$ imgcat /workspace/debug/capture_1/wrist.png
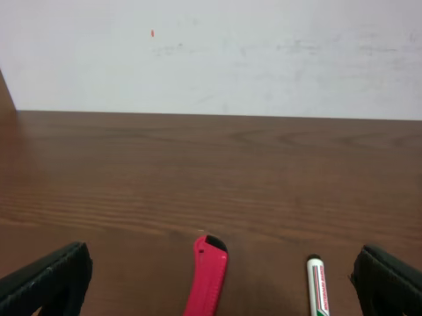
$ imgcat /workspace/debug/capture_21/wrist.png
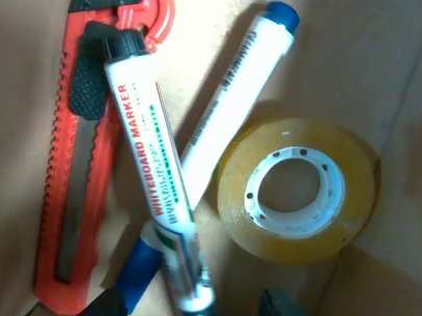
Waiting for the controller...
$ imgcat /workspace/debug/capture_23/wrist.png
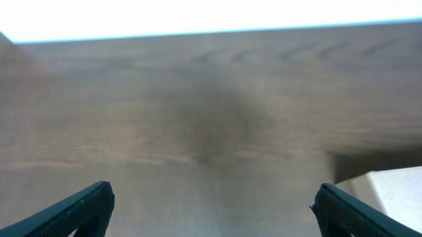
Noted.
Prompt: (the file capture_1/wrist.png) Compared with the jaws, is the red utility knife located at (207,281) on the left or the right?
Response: The red utility knife located at (207,281) lies to the gripper's left.

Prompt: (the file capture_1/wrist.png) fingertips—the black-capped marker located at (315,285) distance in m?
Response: From the fingertips, the distance to the black-capped marker located at (315,285) comes to 0.203 m.

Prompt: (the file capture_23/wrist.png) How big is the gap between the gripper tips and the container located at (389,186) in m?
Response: Measured at the fingertips, my distance to the container located at (389,186) is 0.293 m.

